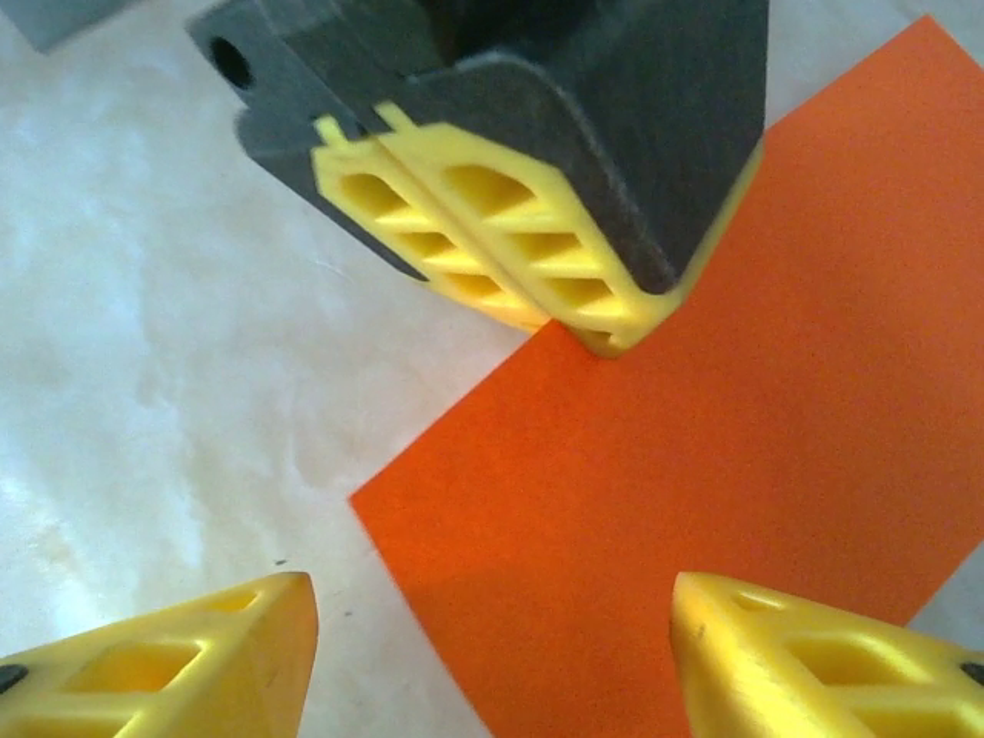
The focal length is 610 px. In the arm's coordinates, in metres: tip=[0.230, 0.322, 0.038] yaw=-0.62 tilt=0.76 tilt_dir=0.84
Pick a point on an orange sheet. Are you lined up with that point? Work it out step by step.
Orange sheet: pixel (787, 442)
Spot straight below the gripper: (483, 597)
Offset right in the image ≈ 0.065 m
Offset up in the image ≈ 0.031 m
Image right, in the arm's axes = (cos(yaw), sin(yaw)) = (cos(-0.62), sin(-0.62)) = (0.814, -0.581)
Image up, in the arm's axes = (-sin(yaw), cos(yaw)) = (0.581, 0.814)
Move = offset right · image right + offset up · image up = 0.065 · (0.814, -0.581) + 0.031 · (0.581, 0.814) = (0.071, -0.013) m
Goal = tip + move = (0.230, 0.322) + (0.071, -0.013) = (0.301, 0.309) m
Distance to move = √(0.071² + (-0.013)²) = 0.072 m
Lined up (within 0.02 m)? 0.072 ≥ 0.02, so no
